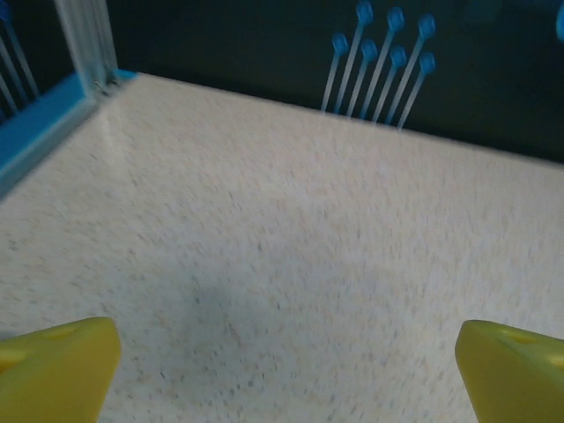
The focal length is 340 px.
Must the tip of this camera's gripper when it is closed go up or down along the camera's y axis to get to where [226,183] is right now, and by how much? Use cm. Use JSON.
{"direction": "up", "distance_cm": 6.1}

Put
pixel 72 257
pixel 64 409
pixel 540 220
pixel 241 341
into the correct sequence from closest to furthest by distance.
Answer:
pixel 64 409, pixel 241 341, pixel 72 257, pixel 540 220

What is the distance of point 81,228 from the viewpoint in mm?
279

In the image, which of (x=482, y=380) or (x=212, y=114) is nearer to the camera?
(x=482, y=380)

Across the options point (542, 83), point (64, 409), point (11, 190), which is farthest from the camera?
point (542, 83)

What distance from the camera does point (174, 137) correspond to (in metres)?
0.38

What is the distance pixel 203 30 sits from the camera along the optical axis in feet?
1.42

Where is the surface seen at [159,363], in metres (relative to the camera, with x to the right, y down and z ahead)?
(-0.078, 0.097, 0.218)

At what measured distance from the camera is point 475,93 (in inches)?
17.16

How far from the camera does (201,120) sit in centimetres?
41.1

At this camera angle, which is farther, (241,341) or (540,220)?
(540,220)

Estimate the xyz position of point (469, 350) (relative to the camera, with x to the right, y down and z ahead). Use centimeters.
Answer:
(4.8, 3.6, 8.7)

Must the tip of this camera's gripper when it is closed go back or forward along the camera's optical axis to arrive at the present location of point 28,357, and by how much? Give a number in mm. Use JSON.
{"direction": "back", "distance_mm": 24}

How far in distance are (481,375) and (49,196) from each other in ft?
1.10

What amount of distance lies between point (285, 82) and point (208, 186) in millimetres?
213

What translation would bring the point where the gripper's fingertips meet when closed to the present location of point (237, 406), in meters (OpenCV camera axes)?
(-0.028, 0.085, 0.114)

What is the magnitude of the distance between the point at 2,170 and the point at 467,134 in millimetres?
547

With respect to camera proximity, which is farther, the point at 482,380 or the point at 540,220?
the point at 540,220

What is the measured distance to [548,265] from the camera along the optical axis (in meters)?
0.33

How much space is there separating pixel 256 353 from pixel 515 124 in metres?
0.45

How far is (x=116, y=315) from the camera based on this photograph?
23.4cm

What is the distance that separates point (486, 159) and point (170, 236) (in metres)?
0.41

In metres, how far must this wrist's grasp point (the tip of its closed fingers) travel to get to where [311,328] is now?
0.17

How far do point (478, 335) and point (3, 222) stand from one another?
13.01 inches

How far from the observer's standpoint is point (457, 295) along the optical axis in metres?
0.29

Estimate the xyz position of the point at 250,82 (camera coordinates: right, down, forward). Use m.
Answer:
(-0.043, -0.177, 0.472)

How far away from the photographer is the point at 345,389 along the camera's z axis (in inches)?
8.81
